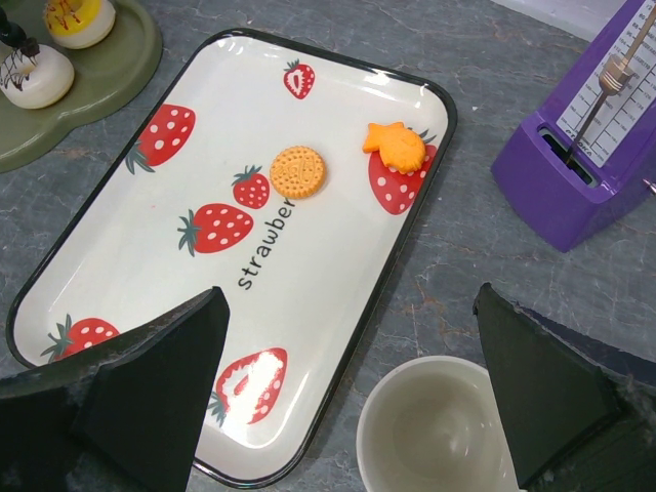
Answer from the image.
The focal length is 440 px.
In this photo, which way should my eyes move to go from the round cookie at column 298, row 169 to the fish-shaped pastry, left or right?

Right.

Would pushing the round cookie toward the fish-shaped pastry send it rightward in this image?

Yes.

Would the left arm have the shorter reach to the strawberry tray at column 183, row 226, if arms stood at the photo's left and right edges?

Yes.

